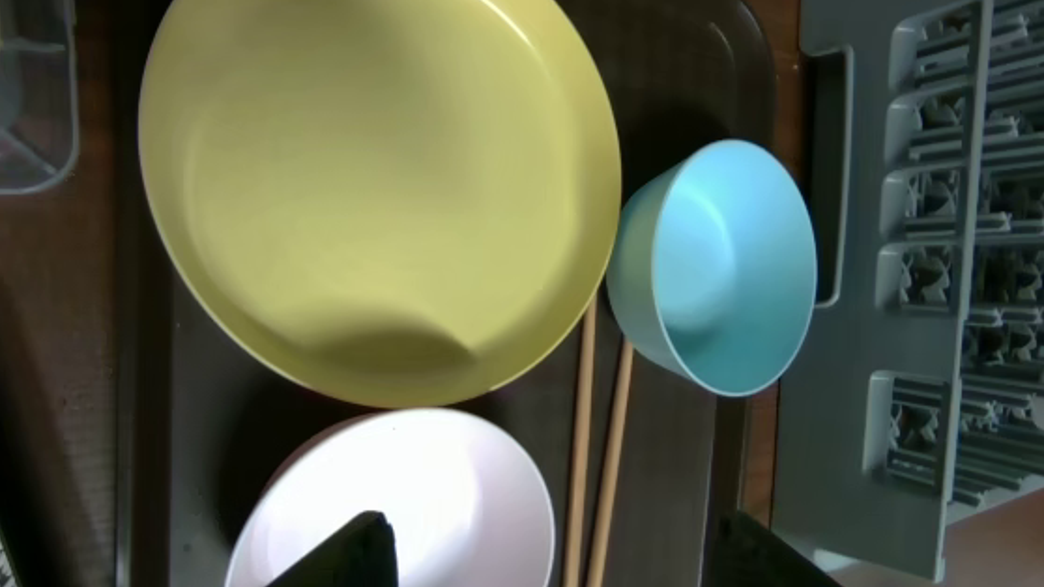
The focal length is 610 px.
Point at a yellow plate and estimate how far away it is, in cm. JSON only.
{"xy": [378, 137], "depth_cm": 24.1}
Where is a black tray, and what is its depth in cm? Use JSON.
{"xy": [216, 419], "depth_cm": 22.0}
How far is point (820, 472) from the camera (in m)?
0.368
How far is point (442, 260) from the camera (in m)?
0.259
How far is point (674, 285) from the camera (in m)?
0.324
